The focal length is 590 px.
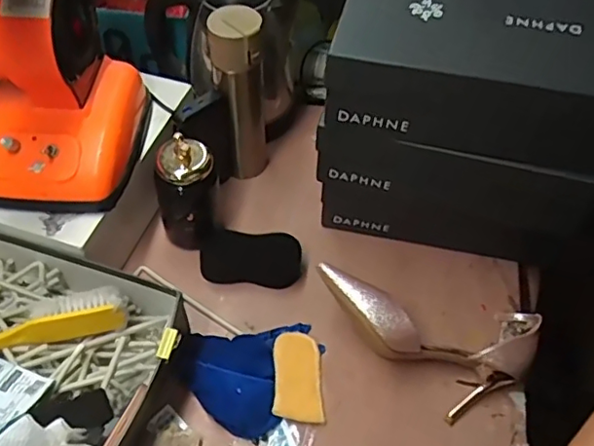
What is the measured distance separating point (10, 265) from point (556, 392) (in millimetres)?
1164

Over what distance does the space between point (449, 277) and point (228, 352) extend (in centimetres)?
29.7

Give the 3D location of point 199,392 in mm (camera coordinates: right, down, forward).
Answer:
(-108, 188, 641)

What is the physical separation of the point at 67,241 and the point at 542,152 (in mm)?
507

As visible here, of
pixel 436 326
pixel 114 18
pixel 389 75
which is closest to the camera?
pixel 389 75

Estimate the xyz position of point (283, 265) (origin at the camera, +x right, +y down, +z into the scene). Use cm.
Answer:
(-1.7, 5.5, 75.7)

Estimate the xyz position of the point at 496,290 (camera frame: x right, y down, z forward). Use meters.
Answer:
(0.246, 0.085, 0.747)

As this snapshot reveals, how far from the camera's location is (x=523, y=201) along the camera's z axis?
0.659m

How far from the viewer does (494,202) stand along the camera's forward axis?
670 millimetres

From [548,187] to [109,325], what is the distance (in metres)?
0.490

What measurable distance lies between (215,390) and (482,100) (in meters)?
0.399

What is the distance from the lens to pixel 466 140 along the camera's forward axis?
2.002ft

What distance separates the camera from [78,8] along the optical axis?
0.647 meters

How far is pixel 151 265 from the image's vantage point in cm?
74.7

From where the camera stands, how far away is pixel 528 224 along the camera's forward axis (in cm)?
69.8

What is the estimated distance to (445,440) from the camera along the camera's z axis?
0.631m

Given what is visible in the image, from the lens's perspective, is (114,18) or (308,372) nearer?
(308,372)

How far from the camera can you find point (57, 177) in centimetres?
64.6

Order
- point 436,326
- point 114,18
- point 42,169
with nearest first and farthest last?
point 42,169 → point 436,326 → point 114,18

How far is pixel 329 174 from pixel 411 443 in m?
0.314

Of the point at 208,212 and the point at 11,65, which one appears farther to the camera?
the point at 208,212

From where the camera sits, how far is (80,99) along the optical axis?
65.5cm

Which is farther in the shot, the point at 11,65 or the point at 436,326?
the point at 436,326
